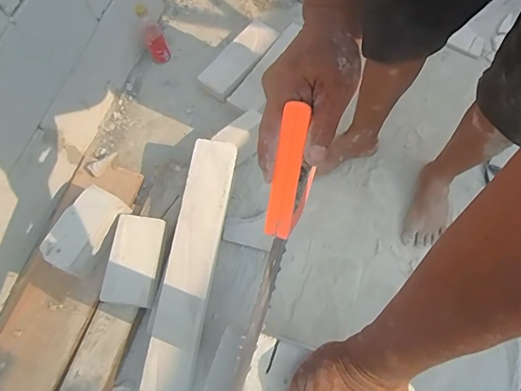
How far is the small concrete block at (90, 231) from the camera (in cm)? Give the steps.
Edges: (111, 193), (58, 269)
True span ≈ 21.5 cm
Span in the image = √((111 - 58)² + (269 - 193)²) = 93 px
Focal length ≈ 420 px
Depth = focal length × true span / span in the image = 420 × 21.5 / 93 = 97.1 cm
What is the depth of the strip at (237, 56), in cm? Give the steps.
Edges: (266, 24), (208, 92)
True span ≈ 26.7 cm
Span in the image = √((266 - 208)² + (92 - 24)²) = 89 px
Depth = focal length × true span / span in the image = 420 × 26.7 / 89 = 126.0 cm
